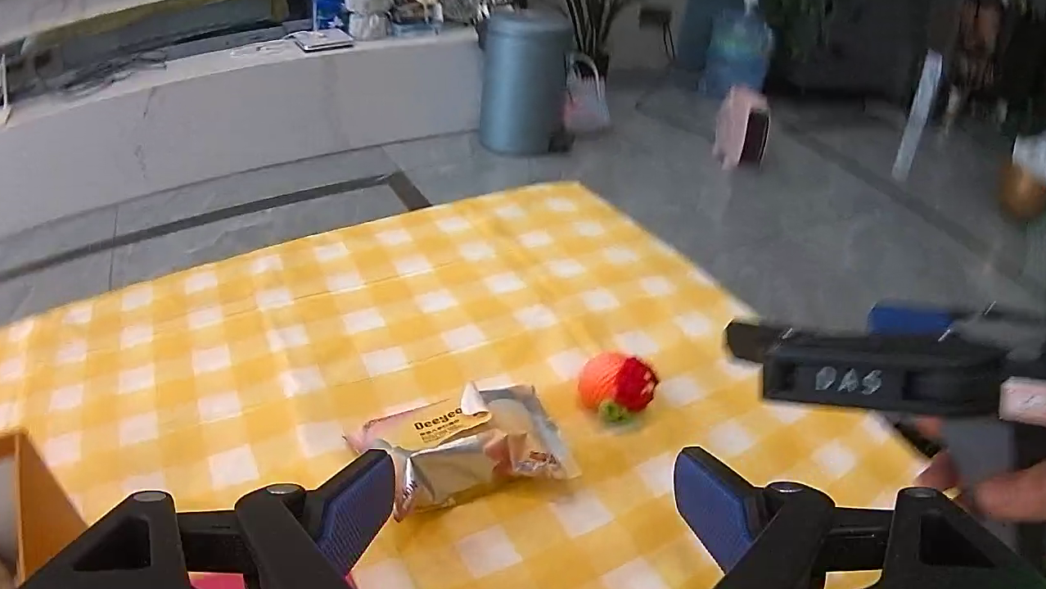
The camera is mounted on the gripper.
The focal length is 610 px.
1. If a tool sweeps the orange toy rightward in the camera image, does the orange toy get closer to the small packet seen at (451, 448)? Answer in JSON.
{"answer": "no"}
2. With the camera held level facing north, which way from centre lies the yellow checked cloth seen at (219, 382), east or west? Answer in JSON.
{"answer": "west"}
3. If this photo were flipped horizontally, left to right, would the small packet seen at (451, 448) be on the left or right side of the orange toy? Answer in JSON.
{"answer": "right"}
